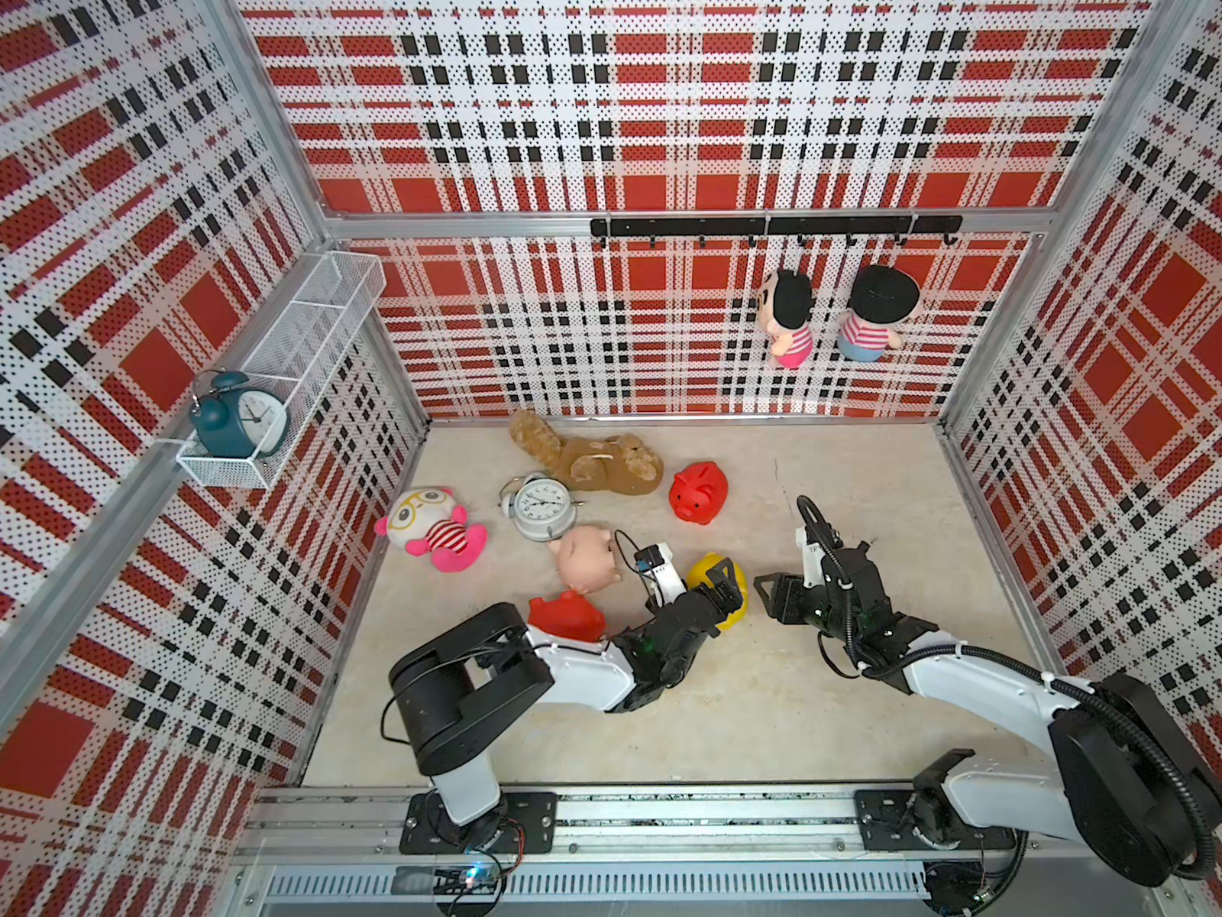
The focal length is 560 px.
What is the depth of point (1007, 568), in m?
1.062
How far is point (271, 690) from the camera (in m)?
0.809
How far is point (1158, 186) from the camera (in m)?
0.753
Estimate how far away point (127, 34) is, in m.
0.601
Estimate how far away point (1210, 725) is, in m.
0.691
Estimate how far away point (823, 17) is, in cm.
72.3
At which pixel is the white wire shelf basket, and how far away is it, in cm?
(295, 358), 80.2 cm
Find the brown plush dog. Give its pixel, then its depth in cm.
(618, 464), 104.0 cm
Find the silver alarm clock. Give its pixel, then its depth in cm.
(540, 506), 104.7 cm
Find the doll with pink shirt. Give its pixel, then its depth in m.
(784, 296), 0.944 m
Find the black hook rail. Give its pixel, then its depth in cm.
(900, 225), 90.5 cm
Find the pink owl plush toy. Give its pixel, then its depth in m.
(426, 517), 0.991 m
